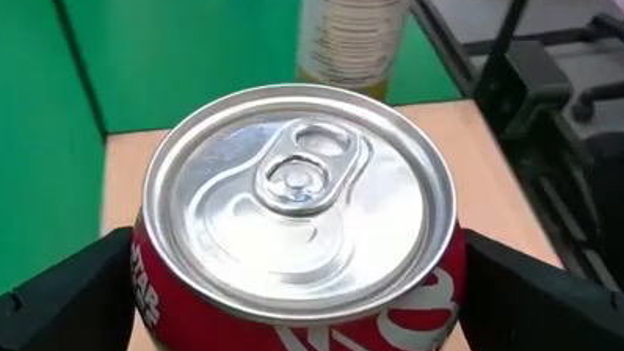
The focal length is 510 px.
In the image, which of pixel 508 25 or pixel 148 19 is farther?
pixel 148 19

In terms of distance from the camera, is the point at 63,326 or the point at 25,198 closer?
the point at 63,326

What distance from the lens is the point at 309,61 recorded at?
10.97 inches

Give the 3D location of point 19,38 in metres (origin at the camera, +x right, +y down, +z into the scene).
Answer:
(-0.227, -0.107, 0.366)

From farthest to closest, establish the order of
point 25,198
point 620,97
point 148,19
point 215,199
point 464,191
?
point 620,97
point 148,19
point 25,198
point 464,191
point 215,199

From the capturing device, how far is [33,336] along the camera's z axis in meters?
0.059

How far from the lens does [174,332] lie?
0.082m

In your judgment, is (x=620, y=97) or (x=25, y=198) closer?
(x=25, y=198)

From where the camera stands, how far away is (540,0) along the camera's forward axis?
1.880 meters

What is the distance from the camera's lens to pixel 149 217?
83 millimetres

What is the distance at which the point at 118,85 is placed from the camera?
33.9 cm

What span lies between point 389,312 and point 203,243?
0.031 metres

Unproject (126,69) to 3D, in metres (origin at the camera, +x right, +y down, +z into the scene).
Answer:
(-0.133, -0.076, 0.349)

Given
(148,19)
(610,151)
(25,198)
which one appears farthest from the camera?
(610,151)

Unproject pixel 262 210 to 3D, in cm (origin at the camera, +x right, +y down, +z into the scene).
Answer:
(-0.9, 0.6, 8.6)

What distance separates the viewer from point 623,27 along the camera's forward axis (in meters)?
1.634

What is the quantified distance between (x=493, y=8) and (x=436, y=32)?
58.40 inches

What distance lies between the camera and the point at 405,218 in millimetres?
87

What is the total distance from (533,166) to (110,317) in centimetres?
27.6

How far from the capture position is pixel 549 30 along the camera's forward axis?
1.763m

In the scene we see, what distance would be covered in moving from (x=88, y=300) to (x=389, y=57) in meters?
0.228

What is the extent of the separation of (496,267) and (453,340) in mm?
111
